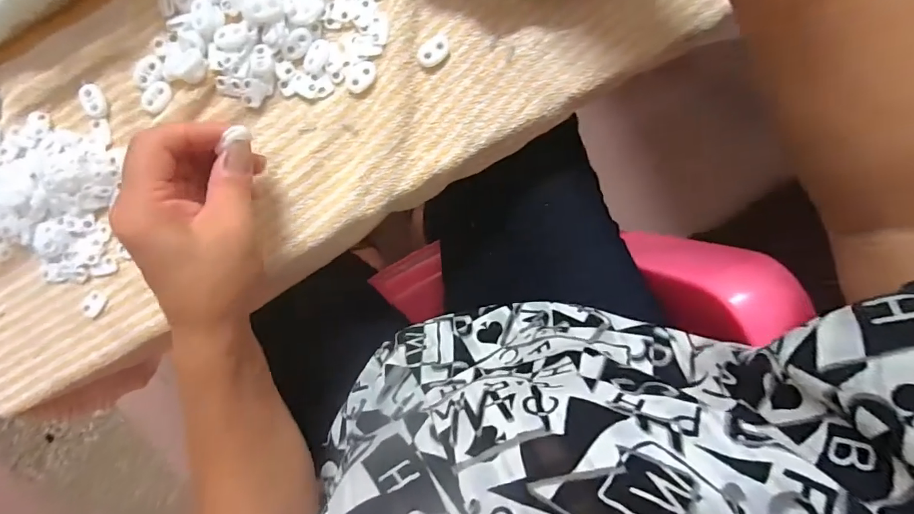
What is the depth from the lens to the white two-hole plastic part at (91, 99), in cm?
30.4
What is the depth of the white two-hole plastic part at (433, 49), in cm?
29.9
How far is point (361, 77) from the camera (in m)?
0.298
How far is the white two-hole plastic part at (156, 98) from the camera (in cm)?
30.3
